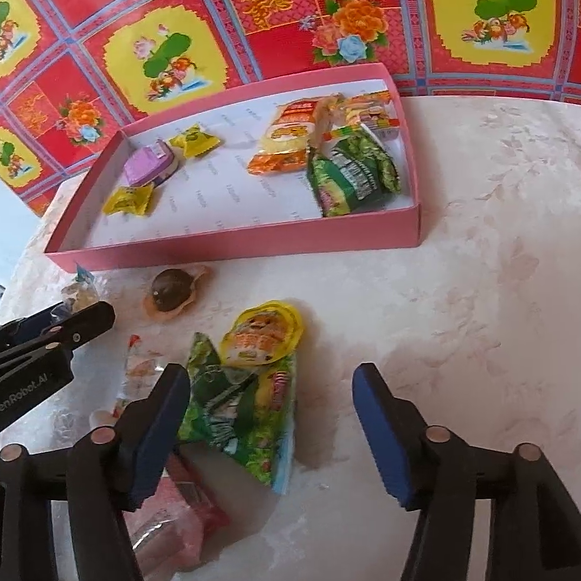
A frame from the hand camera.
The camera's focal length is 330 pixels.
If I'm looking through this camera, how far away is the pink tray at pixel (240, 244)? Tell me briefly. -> Roughly 18.3 cm.
